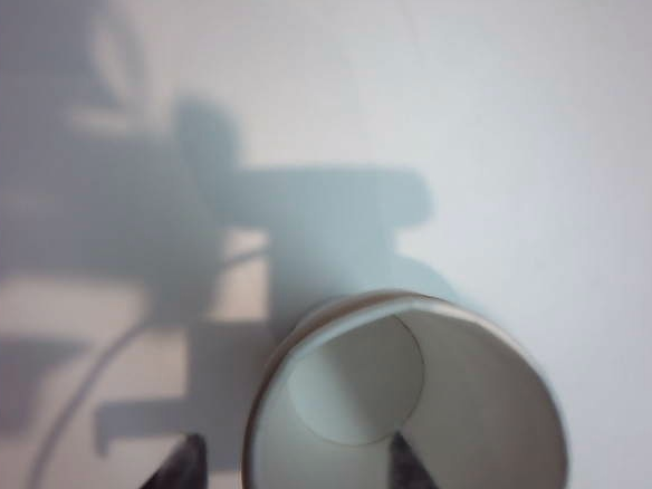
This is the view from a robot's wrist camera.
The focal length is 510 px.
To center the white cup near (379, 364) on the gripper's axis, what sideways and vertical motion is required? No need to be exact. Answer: Right: 20 millimeters and down: 72 millimeters.
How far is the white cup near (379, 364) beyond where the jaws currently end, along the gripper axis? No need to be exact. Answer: About 89 millimeters.
